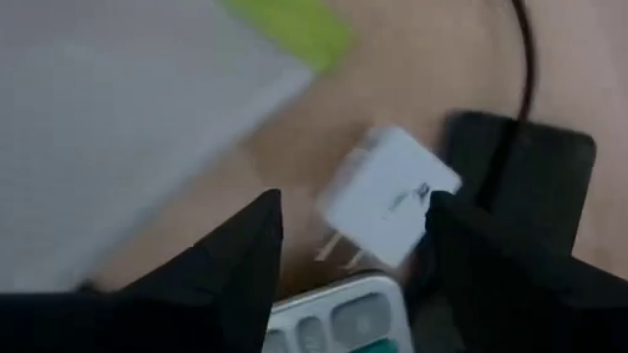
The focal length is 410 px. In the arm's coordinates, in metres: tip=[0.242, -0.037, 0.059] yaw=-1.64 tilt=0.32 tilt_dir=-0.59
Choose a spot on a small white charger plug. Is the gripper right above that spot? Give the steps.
Small white charger plug: pixel (388, 197)
Where the gripper would land: (317, 168)
Offset right in the image ~ 0.024 m
Offset up in the image ~ -0.008 m
Image right, in the arm's axes = (cos(yaw), sin(yaw)) = (cos(-1.64), sin(-1.64)) = (-0.069, -0.998)
Image up, in the arm's axes = (-sin(yaw), cos(yaw)) = (0.998, -0.069)
Move = offset right * image right + offset up * image up = 0.024 * (-0.069, -0.998) + (-0.008) * (0.998, -0.069) = (-0.010, -0.023) m
Goal = tip + move = (0.242, -0.037) + (-0.010, -0.023) = (0.232, -0.060) m
Distance to move = sqrt((-0.010)**2 + (-0.023)**2) = 0.025 m
Lined up (within 0.02 m)? 0.025 >= 0.02, so no
